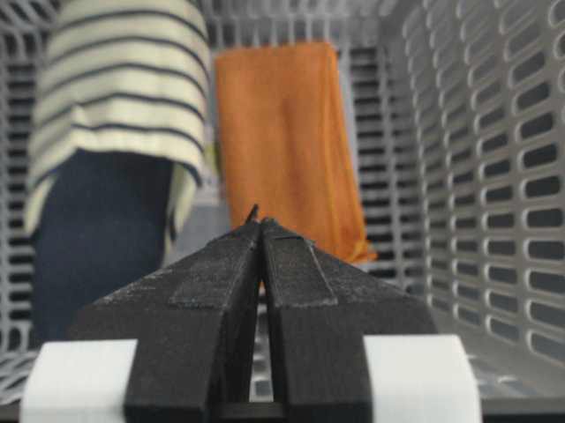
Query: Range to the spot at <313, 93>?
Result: Roughly 35.4cm.
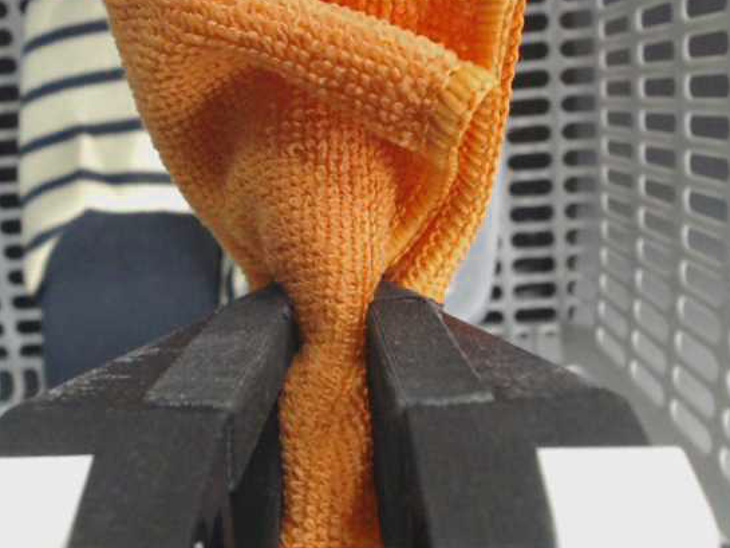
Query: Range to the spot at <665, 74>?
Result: Roughly 36.5cm.
